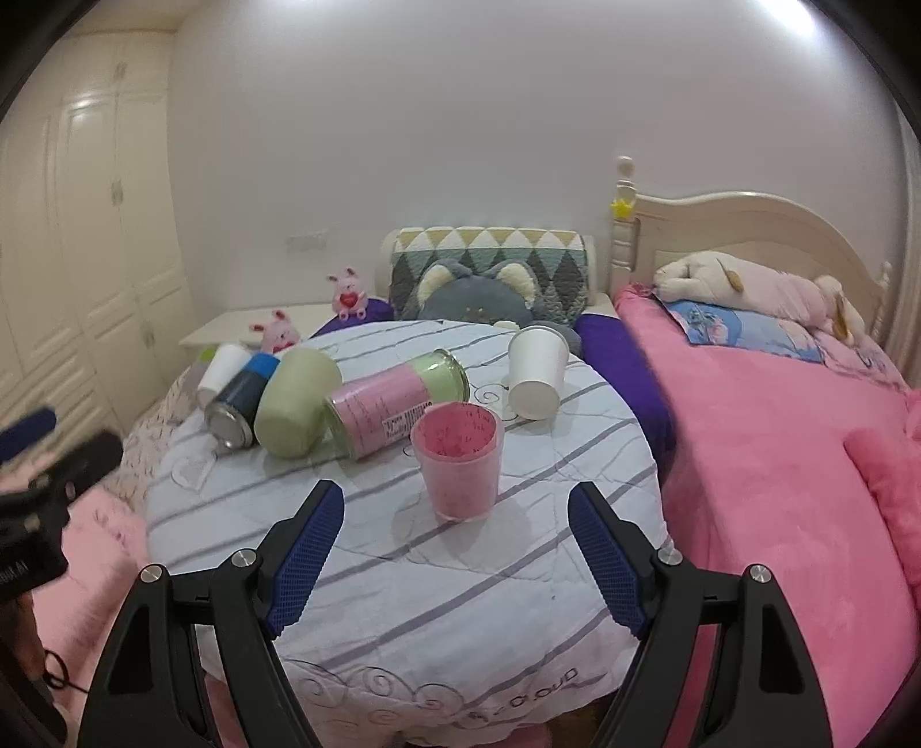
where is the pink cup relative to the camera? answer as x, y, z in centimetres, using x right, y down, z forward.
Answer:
[0.1, 3.7, 28.1]
